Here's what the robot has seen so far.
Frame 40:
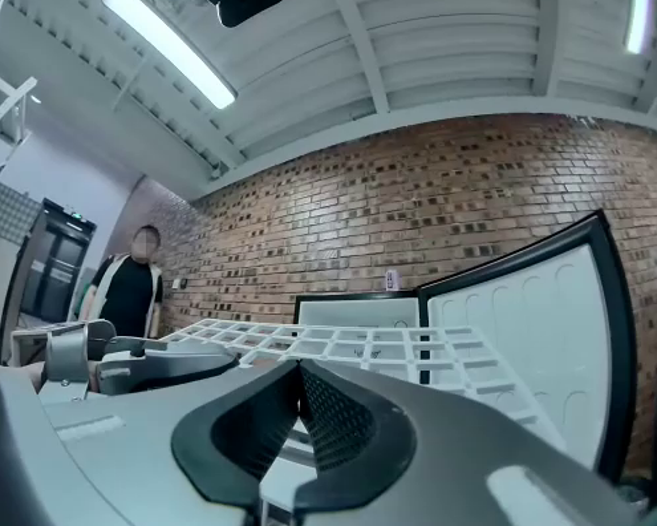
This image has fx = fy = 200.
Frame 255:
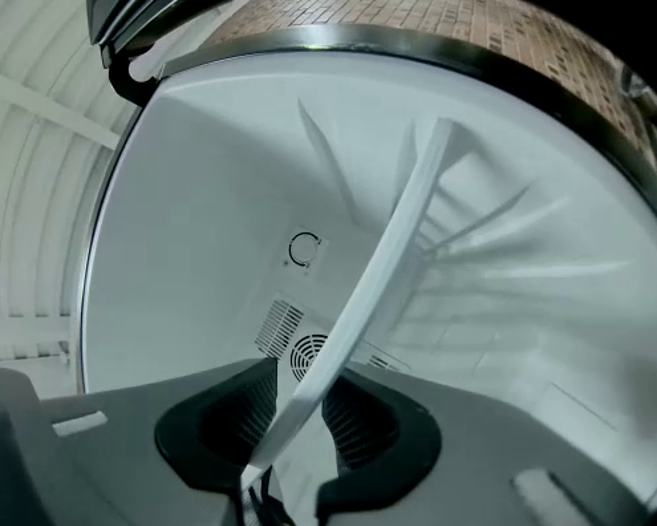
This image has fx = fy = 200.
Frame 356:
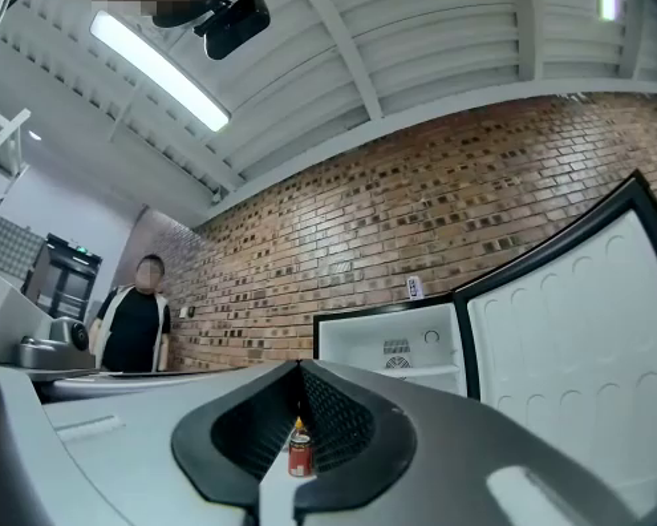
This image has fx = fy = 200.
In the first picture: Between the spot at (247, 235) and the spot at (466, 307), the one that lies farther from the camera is the spot at (247, 235).
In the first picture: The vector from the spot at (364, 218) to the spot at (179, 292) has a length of 1.66 metres.
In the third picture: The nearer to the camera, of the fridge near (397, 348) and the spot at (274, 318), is the fridge near (397, 348).
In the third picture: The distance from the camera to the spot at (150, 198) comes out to 1.65 metres.
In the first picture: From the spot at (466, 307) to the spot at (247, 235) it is 1.39 metres.
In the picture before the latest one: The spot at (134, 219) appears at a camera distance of 0.10 metres.
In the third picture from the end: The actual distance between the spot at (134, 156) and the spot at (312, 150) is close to 1.91 metres.
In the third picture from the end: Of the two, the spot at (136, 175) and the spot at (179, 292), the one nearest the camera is the spot at (179, 292).
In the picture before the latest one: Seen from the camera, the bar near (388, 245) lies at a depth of 0.07 metres.
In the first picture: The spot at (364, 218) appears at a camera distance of 1.11 metres.
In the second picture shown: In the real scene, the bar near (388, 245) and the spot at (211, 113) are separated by 0.12 metres, point to point.
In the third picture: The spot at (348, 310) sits 0.93 metres from the camera.
